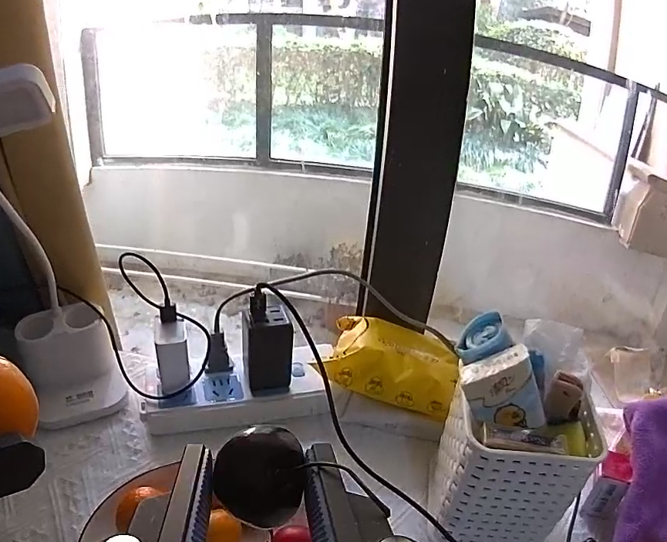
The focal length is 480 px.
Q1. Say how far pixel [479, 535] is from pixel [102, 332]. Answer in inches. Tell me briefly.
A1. The 3D distance between pixel [479, 535] and pixel [102, 332] comes to 15 inches.

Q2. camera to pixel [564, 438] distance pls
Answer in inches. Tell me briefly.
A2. Pixel [564, 438] lies at roughly 11 inches from the camera.

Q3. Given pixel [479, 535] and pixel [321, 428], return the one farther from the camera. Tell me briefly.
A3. From the camera's viewpoint, the farther of pixel [479, 535] and pixel [321, 428] is pixel [321, 428].

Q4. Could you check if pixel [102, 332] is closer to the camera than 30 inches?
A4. Yes.

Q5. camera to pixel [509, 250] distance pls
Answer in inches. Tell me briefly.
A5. Relative to the camera, pixel [509, 250] sits at a depth of 25 inches.

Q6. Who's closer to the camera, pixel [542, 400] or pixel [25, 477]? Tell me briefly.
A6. Between pixel [542, 400] and pixel [25, 477], the one that comes first in depth is pixel [25, 477].

